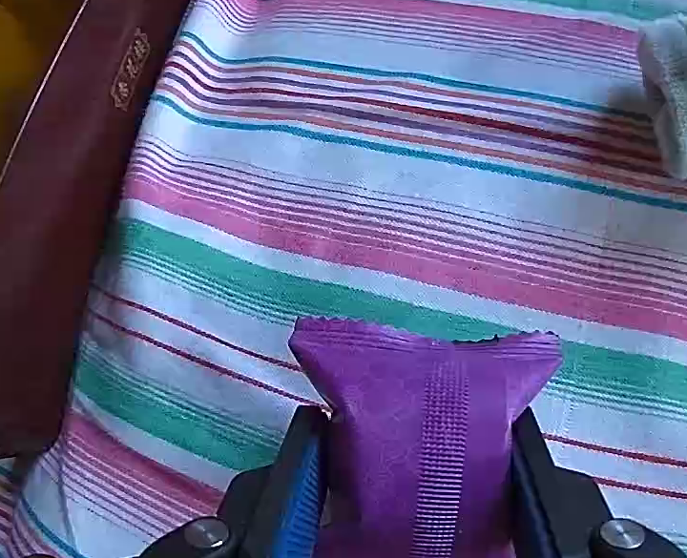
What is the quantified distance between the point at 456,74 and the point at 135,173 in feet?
0.362

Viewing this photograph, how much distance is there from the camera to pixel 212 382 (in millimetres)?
156

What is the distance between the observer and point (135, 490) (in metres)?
0.149

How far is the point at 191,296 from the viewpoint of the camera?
16.7 cm

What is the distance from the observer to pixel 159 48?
21.5cm

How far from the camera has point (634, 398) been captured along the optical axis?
129 millimetres

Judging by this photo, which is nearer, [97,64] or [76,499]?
[76,499]

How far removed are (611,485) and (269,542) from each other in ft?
0.291

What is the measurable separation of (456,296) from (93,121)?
131 millimetres

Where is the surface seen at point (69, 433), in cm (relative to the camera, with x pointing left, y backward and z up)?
(8.5, -16.1, -4.7)

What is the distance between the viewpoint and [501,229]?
15.6cm

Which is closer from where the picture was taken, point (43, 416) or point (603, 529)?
point (603, 529)

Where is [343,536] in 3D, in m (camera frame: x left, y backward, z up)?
(0.001, -0.097, -0.045)

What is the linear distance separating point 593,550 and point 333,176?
0.434 ft

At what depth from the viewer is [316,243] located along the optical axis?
0.552ft

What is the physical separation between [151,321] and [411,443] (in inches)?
3.88

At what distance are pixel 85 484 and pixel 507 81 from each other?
0.589 ft

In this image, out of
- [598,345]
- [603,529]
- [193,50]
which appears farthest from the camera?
[193,50]

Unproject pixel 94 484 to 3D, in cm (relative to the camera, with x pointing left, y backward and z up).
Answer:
(7.3, -15.3, -5.9)

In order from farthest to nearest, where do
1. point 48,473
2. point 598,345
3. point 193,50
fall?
point 193,50, point 48,473, point 598,345

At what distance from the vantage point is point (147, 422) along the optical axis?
0.509ft

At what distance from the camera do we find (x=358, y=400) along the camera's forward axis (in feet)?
0.331

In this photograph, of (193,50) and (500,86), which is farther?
(193,50)
